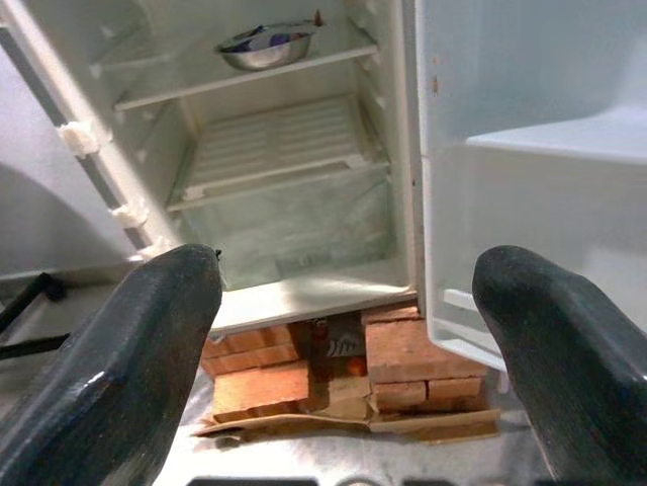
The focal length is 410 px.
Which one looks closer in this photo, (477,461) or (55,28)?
(55,28)

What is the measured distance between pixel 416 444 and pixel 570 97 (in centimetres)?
68.0

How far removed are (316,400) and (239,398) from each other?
16.4 cm

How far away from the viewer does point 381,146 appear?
0.695 meters

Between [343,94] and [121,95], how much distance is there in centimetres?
44.0

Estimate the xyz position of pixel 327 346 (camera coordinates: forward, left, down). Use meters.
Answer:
(0.985, -0.006, 0.246)

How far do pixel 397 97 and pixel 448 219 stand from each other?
17.3 centimetres

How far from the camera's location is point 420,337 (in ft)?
2.461

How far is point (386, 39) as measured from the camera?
1.713 feet

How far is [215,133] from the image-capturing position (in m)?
0.837

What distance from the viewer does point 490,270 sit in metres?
0.092

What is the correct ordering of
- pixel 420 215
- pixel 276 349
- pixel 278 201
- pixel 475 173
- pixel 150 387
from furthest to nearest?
1. pixel 276 349
2. pixel 278 201
3. pixel 420 215
4. pixel 475 173
5. pixel 150 387

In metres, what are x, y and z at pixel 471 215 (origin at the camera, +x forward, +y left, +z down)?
(0.472, -0.170, -0.033)

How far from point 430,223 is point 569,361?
1.383ft

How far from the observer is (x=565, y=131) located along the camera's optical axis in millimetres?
373

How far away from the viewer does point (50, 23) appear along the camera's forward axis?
0.494 metres

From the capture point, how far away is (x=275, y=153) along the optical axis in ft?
2.396

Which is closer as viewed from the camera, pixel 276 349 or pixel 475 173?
pixel 475 173

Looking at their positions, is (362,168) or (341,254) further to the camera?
(341,254)

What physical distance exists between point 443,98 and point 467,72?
0.040 meters

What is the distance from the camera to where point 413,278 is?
29.65 inches

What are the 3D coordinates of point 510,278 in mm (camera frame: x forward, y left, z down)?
(86, -39, 7)

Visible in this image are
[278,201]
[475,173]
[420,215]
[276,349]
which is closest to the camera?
[475,173]
